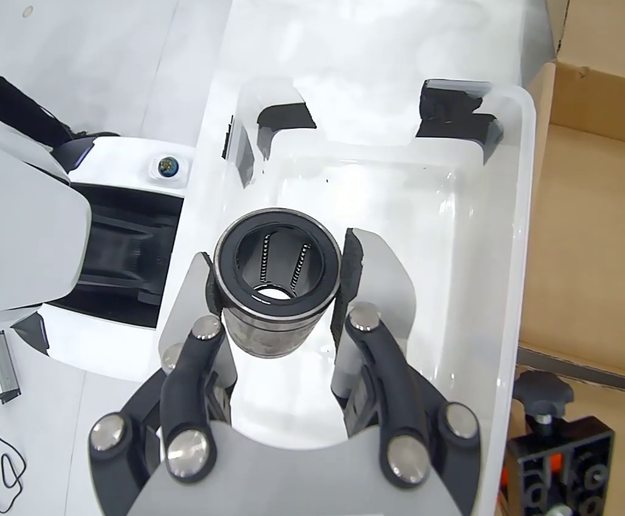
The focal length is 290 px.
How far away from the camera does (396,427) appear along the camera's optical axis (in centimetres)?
6.4

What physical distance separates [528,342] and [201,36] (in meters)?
1.343

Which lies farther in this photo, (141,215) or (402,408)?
(141,215)

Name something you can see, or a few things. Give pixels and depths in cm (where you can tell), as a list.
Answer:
- clear bin (518,240)
- cylindrical bearing (267,318): 10.3 cm

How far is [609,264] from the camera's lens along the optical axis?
0.236 metres

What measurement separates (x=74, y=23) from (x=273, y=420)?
179.6 centimetres

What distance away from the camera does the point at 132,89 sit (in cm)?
105.9

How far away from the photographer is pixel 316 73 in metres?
0.302

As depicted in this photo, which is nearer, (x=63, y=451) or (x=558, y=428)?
(x=558, y=428)

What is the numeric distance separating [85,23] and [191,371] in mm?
1782

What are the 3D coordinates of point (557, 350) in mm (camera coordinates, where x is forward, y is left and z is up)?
(235, -205, -78)

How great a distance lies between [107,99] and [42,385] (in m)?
1.135

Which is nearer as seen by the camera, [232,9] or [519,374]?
[519,374]

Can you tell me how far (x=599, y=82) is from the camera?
203 mm

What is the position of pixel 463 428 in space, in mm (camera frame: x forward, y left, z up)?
(69, -37, -42)

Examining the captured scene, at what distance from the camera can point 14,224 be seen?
0.277m

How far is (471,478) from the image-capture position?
0.205ft

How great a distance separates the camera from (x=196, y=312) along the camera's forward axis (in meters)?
0.094
